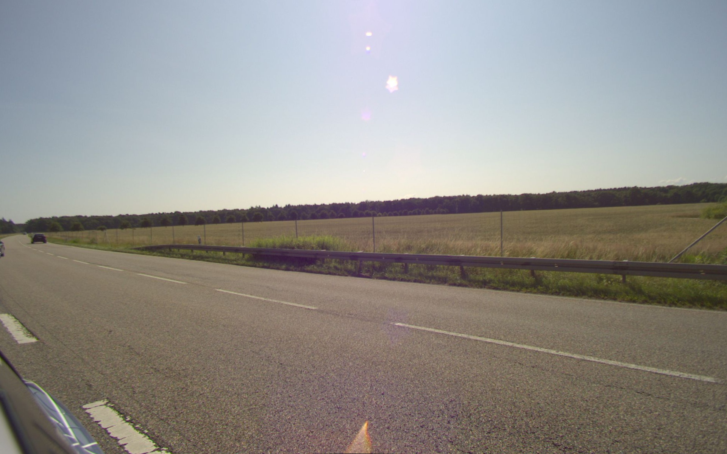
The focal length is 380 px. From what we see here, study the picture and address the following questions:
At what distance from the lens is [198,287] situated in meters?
10.9

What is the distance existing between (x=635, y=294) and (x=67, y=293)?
1378 cm

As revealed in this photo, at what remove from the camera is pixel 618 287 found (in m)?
8.45

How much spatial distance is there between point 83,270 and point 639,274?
20.0 m

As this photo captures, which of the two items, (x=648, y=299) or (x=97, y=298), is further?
(x=97, y=298)

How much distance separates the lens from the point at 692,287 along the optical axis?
25.8 feet

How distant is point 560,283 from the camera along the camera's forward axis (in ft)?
30.4

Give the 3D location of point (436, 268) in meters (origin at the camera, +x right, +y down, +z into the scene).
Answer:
(2.47, 1.32, 11.97)

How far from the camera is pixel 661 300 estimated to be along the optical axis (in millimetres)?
7562

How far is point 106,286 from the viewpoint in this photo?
1115cm

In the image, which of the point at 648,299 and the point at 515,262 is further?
the point at 515,262

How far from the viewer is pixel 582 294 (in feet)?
27.6

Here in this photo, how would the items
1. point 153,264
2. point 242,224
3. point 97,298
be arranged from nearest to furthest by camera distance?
point 97,298 < point 153,264 < point 242,224

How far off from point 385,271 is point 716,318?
8.40 metres

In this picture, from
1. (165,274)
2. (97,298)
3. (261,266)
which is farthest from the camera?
(261,266)

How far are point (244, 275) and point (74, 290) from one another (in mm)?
4956

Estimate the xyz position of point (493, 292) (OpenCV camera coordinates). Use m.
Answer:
(3.35, 1.60, 9.33)

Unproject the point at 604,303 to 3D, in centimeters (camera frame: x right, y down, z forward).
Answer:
(504, 155, 773)

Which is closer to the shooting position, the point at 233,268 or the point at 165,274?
the point at 165,274

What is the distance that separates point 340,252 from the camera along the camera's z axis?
14.8 meters

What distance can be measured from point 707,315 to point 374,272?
8.66 m

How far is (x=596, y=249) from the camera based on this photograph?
48.8 ft

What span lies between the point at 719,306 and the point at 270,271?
1333 centimetres
